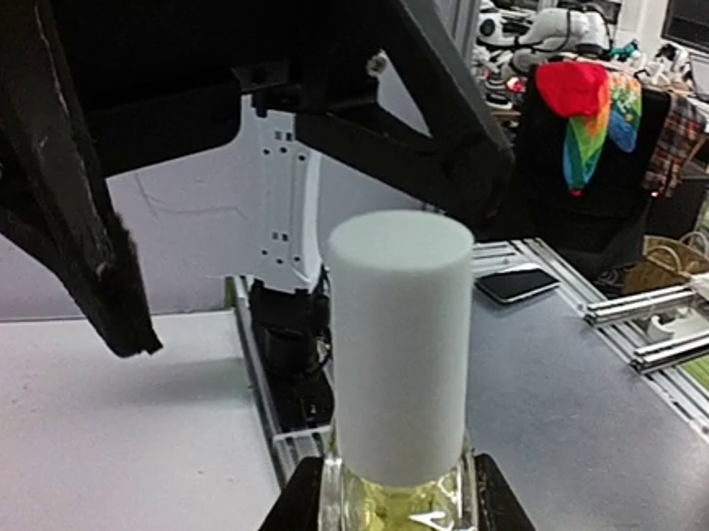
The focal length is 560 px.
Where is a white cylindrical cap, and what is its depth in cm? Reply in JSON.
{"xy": [399, 263], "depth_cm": 5.6}
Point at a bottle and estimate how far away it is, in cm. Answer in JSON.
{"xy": [399, 487], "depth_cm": 6.4}
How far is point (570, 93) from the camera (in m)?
1.38
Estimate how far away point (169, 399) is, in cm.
58.3
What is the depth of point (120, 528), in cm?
41.6
